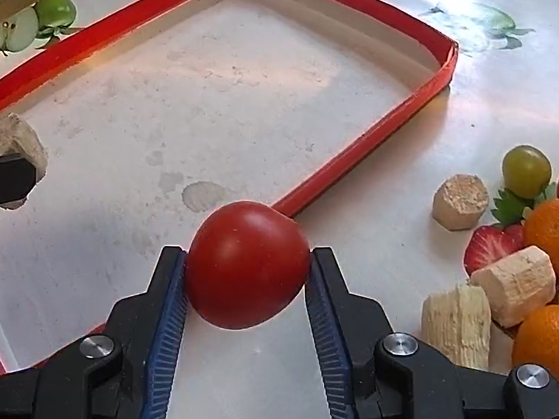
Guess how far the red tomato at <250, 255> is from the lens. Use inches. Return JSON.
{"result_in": 4.1}
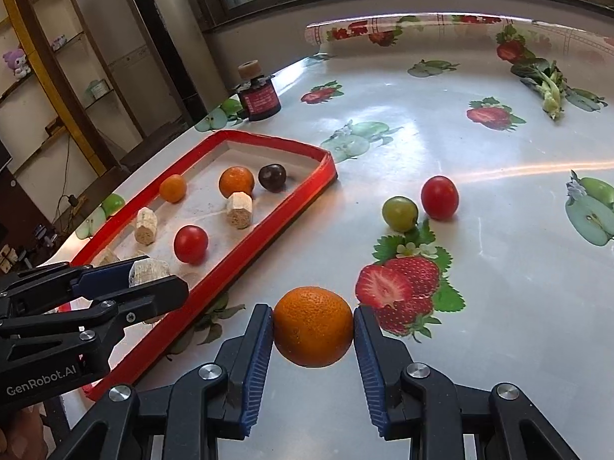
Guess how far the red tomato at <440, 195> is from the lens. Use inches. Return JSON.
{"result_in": 8.3}
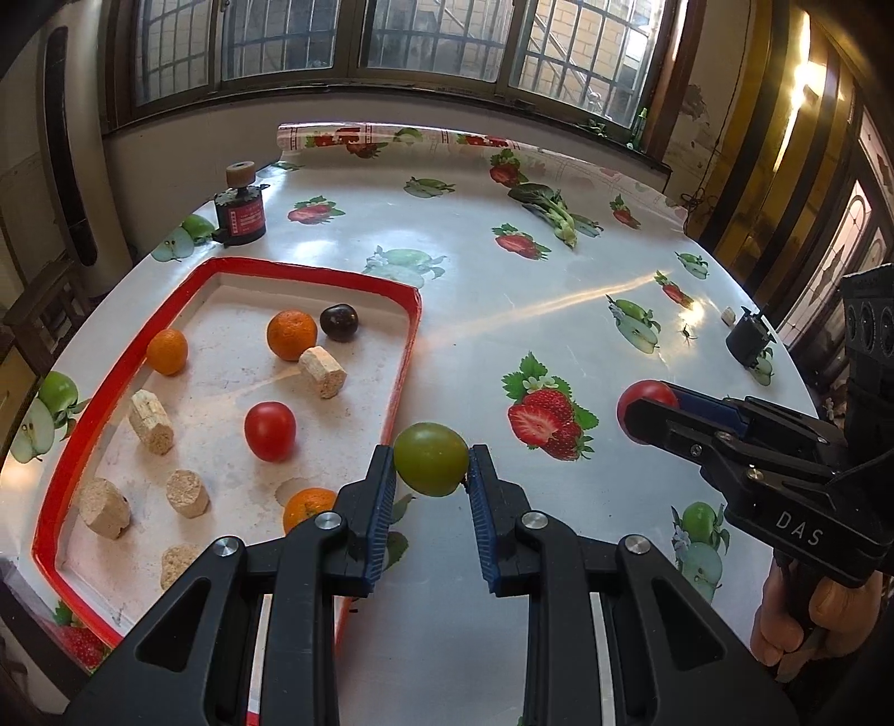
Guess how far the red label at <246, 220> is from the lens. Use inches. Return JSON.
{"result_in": 12.6}
